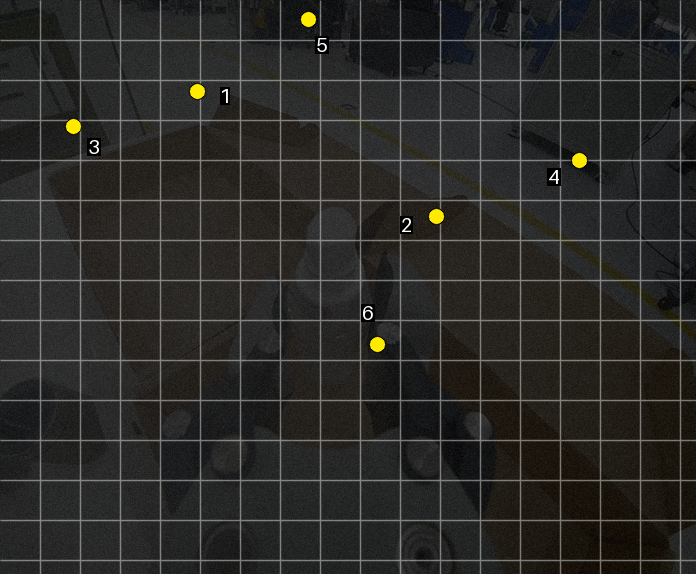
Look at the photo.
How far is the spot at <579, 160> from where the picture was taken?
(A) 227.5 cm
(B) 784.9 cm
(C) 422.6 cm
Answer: A
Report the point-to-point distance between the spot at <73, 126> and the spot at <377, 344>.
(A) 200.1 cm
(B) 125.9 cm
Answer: B
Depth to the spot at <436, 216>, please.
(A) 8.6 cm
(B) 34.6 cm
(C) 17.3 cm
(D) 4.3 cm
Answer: B
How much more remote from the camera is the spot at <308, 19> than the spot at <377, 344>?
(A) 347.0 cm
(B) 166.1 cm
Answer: A
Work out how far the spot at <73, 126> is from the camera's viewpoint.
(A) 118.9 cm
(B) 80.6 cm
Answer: B
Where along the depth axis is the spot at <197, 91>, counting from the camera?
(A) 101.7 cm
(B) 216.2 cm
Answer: B
